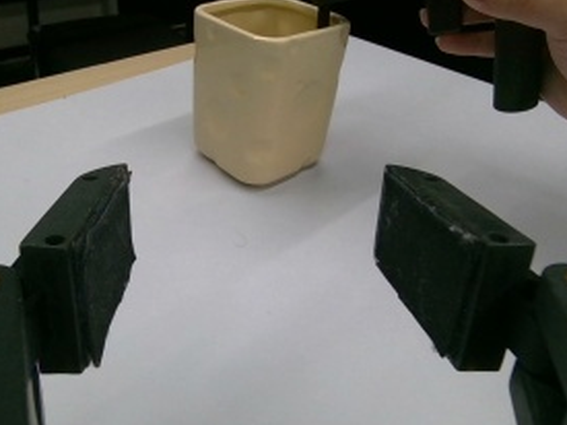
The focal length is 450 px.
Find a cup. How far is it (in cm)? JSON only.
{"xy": [267, 58], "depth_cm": 25.8}
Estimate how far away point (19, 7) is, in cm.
151.1
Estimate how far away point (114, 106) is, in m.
0.417
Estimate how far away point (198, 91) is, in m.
0.314
